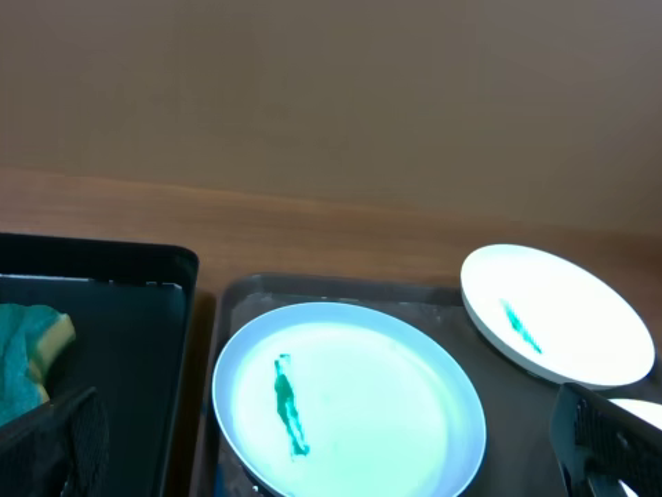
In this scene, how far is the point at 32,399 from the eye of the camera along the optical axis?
0.242 metres

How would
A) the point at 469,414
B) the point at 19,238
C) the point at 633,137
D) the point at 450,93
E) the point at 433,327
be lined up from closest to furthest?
the point at 469,414 → the point at 19,238 → the point at 433,327 → the point at 450,93 → the point at 633,137

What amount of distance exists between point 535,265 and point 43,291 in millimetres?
478

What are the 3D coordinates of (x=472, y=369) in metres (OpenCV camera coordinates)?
(0.119, 0.102, 0.377)

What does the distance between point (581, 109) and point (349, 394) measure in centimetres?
54.3

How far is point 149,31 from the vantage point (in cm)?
49.1

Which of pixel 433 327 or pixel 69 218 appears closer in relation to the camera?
pixel 433 327

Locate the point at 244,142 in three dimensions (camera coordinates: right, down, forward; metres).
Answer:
(-0.110, -0.135, 0.574)

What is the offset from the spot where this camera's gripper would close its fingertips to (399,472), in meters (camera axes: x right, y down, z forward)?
(0.044, 0.105, 0.181)

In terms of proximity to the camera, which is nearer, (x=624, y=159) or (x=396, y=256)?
(x=396, y=256)

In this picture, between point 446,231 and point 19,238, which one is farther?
point 446,231

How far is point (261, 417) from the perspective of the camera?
293 mm

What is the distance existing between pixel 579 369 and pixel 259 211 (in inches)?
15.14

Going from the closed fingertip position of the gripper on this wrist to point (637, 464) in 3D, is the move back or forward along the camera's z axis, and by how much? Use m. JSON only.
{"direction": "back", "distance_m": 0.026}

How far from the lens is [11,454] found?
0.224 feet

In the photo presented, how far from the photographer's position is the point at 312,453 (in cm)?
27.8

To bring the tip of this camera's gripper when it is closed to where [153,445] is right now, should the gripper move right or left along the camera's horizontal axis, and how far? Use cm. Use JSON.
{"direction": "left", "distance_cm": 10.4}

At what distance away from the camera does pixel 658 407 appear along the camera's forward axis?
1.135ft

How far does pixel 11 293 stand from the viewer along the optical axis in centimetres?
34.8

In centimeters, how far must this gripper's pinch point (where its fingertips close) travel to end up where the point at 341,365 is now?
26.1

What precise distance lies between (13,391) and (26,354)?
1.16 inches

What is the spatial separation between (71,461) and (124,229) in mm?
425

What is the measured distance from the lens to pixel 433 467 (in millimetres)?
284

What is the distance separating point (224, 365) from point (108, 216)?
275 millimetres

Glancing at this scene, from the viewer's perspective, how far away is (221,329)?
1.163ft

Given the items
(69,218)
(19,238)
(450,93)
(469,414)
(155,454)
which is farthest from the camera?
(450,93)

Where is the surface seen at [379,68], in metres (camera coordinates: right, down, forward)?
(0.060, -0.222, 0.552)
